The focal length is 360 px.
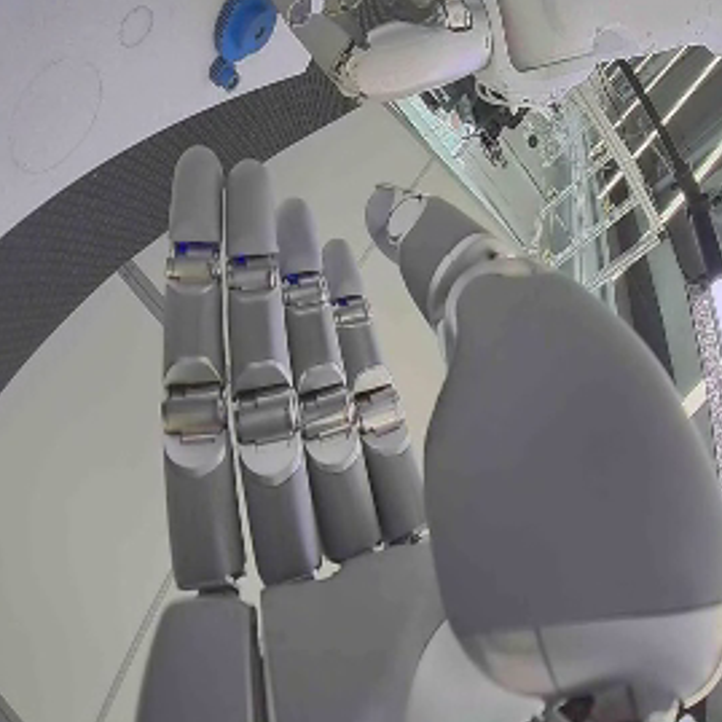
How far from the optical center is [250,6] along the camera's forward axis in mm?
212

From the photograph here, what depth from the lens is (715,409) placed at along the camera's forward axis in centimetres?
36.9

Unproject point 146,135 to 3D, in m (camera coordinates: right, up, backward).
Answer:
(-0.178, 0.136, -0.245)

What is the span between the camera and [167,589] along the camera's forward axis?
96.1 cm

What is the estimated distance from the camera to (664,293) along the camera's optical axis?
64.29 inches

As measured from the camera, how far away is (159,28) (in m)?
0.178

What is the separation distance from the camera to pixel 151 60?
19.3 cm

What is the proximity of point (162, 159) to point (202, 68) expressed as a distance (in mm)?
80

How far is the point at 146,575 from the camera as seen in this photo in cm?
88.8

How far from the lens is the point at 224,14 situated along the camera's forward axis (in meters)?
0.209

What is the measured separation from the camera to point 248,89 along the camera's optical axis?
32.5cm

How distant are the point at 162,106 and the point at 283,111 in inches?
9.22

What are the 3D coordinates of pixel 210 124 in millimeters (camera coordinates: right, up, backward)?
(-158, 181, -320)

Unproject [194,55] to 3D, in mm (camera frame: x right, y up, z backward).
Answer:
(-136, 177, -224)
